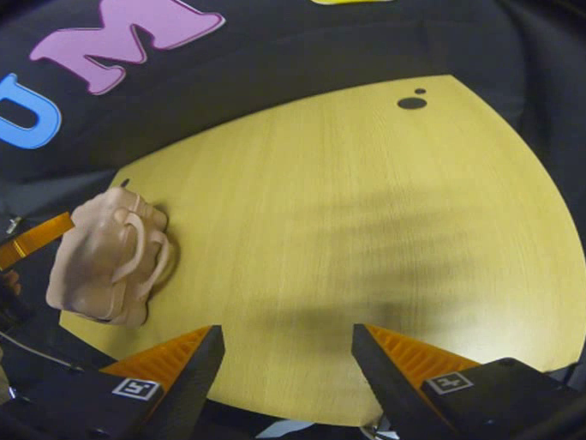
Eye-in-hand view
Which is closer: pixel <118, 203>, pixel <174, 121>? Pixel <118, 203> is in front.
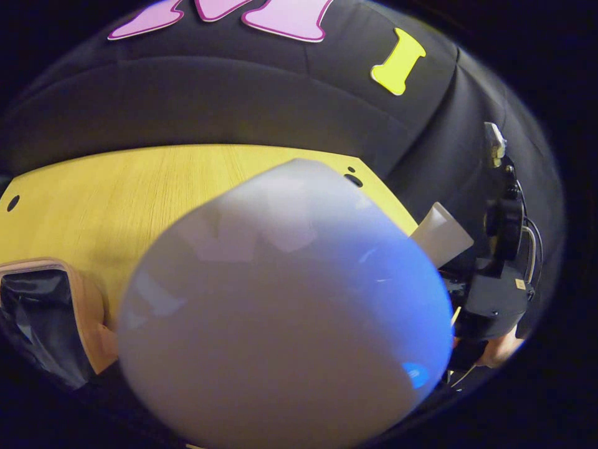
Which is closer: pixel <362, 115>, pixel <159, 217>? Pixel <159, 217> is in front.
